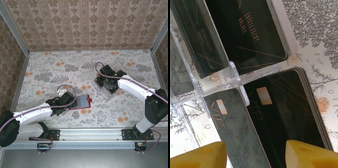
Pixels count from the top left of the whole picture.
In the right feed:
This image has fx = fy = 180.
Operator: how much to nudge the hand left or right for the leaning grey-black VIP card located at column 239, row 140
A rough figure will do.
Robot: Left 1 cm.
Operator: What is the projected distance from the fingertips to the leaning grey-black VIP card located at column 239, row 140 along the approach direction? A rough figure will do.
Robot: 2 cm.
